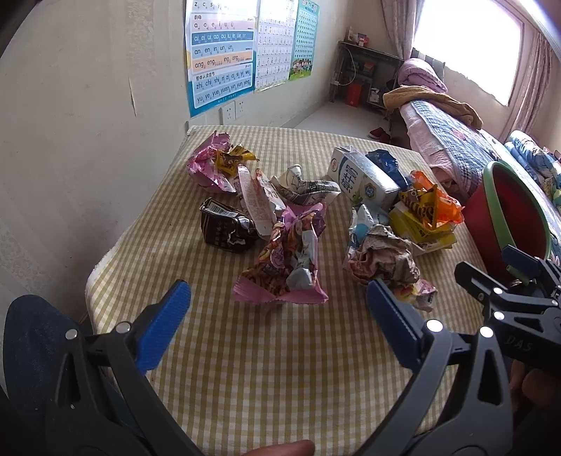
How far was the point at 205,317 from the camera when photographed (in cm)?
18.1

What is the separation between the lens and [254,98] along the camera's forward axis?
2.913 ft

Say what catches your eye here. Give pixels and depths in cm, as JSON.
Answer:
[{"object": "pink wrapper", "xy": [288, 260], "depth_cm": 18.2}, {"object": "checked tablecloth", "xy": [281, 368], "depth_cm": 15.5}]

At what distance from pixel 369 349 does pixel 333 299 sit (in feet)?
0.219

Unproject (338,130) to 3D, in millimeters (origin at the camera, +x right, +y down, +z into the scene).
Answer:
(464, -702, 1544)

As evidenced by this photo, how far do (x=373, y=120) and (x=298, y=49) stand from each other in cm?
118.1

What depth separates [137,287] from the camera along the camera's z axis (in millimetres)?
189

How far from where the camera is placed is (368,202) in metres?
0.262

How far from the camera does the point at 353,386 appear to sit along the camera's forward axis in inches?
5.62

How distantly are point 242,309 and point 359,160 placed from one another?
246 mm

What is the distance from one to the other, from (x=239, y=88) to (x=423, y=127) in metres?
0.757

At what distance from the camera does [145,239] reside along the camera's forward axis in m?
0.231

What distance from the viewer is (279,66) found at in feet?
3.087

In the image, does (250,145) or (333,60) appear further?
(333,60)

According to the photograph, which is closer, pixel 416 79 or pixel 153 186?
pixel 153 186

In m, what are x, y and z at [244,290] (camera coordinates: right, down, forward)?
(-0.028, 0.056, 0.165)

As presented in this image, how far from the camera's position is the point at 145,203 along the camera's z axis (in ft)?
1.918

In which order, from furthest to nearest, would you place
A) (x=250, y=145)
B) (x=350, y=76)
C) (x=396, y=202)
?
(x=350, y=76), (x=250, y=145), (x=396, y=202)
